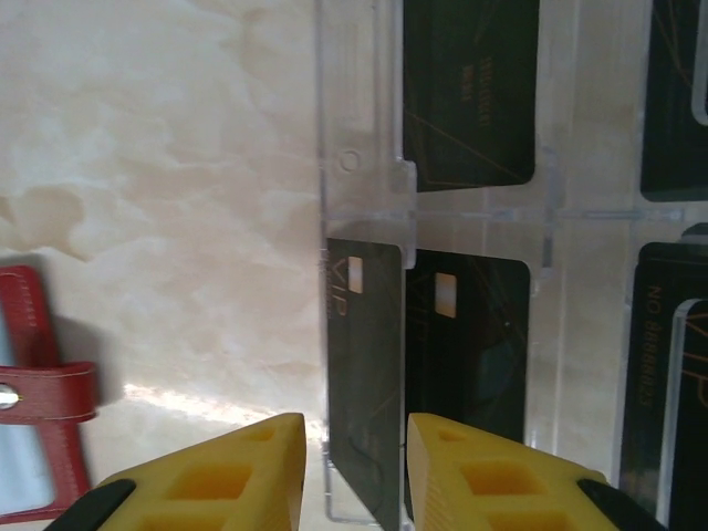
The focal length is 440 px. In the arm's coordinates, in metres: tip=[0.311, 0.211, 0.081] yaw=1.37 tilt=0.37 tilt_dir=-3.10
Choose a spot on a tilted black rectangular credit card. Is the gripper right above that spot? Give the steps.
Tilted black rectangular credit card: at (365, 365)
Going straight down, the gripper lands at: (367, 375)
Offset right in the image ≈ -0.001 m
Offset up in the image ≈ 0.002 m
Image right, in the arm's axes = (cos(yaw), sin(yaw)) = (cos(1.37), sin(1.37)) = (0.199, 0.980)
Image up, in the arm's axes = (-sin(yaw), cos(yaw)) = (-0.980, 0.199)
Move = offset right × image right + offset up × image up = -0.001 × (0.199, 0.980) + 0.002 × (-0.980, 0.199) = (-0.002, -0.001) m
Target = tip + move = (0.311, 0.211) + (-0.002, -0.001) = (0.309, 0.210) m
Distance to move = √((-0.002)² + (-0.001)²) = 0.002 m
Lined up (within 0.02 m)? 0.002 < 0.02, so yes
